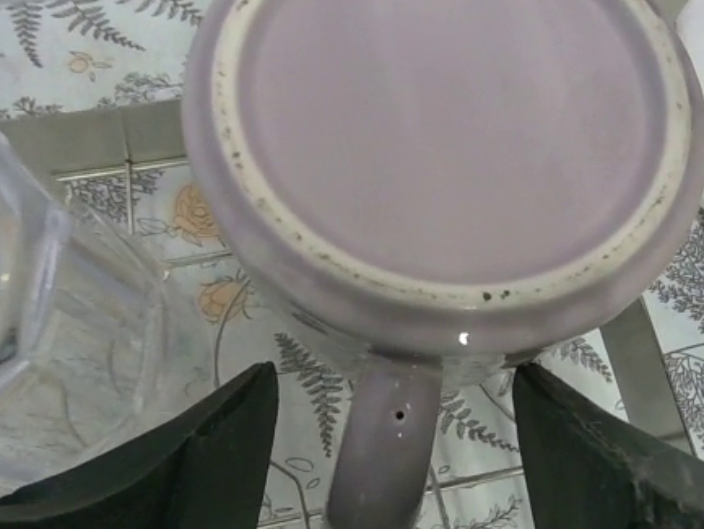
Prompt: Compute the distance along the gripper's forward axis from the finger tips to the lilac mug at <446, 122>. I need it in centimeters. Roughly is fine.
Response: 2 cm more.

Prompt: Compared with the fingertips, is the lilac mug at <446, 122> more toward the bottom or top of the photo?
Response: The lilac mug at <446, 122> is closer to the top edge than the fingertips.

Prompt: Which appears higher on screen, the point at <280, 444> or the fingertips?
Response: In the photo, the fingertips appear higher than the point at <280, 444>.

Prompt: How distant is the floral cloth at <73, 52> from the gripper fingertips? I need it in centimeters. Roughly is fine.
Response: 22 cm.

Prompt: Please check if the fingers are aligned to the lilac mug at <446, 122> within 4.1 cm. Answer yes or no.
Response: no

